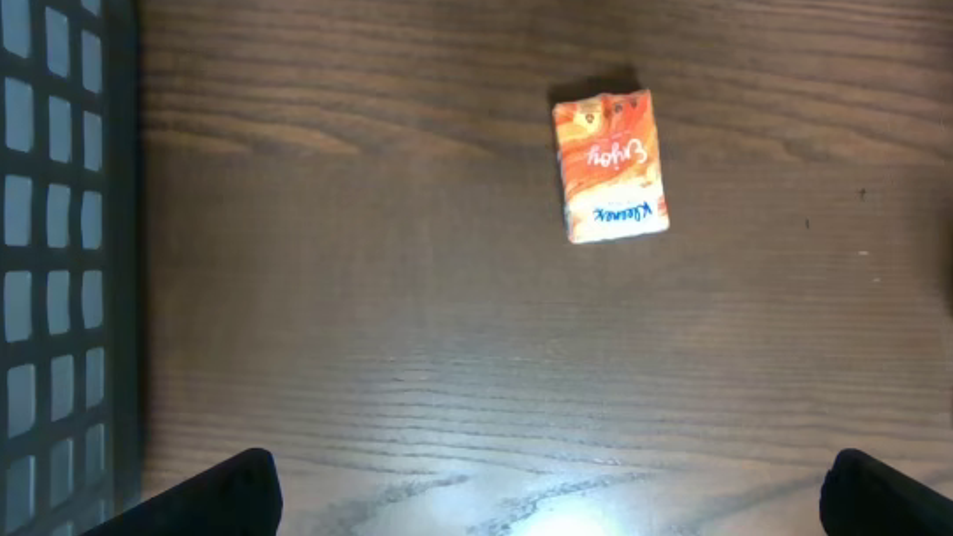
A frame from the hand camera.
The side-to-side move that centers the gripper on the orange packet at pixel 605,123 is three centimetres to the right.
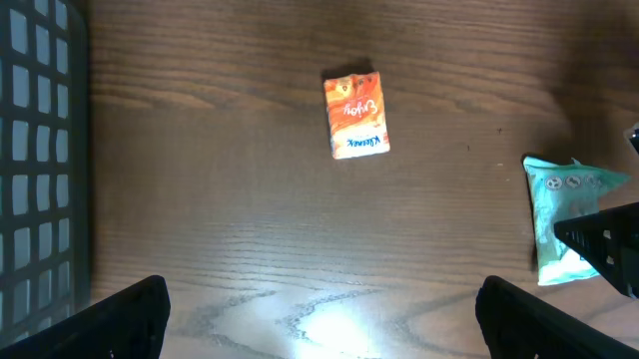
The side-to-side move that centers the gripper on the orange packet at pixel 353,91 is three centimetres to the right.
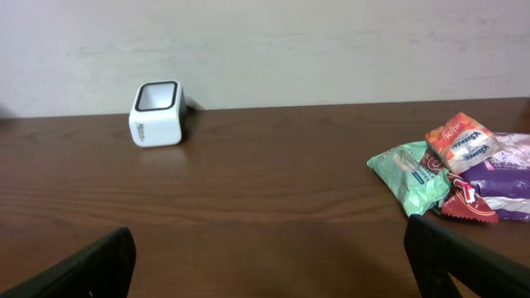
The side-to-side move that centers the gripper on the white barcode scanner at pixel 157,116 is eighteen centimetres to the left.
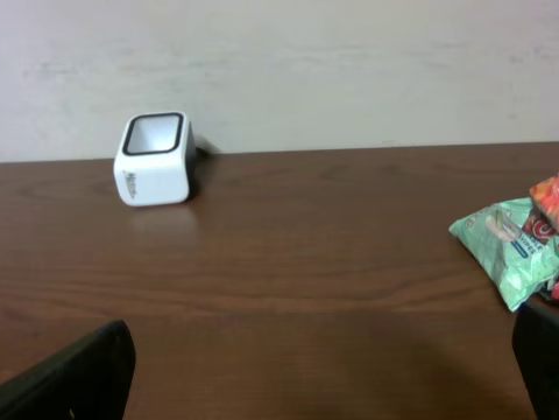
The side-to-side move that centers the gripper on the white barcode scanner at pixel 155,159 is twenty centimetres to the left.
